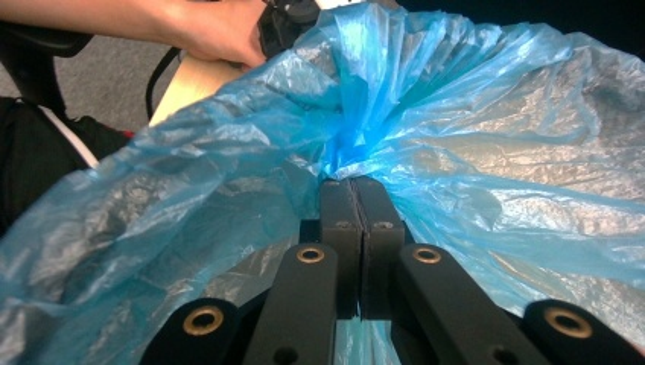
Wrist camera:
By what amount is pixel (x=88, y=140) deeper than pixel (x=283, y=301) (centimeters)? About 35.0cm.
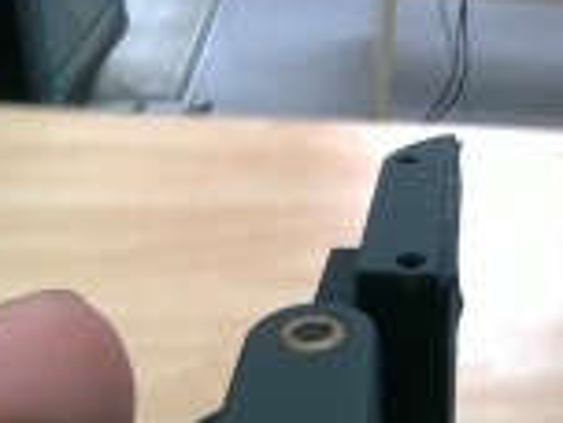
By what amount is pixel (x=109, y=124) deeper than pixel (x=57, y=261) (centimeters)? About 9.2cm.
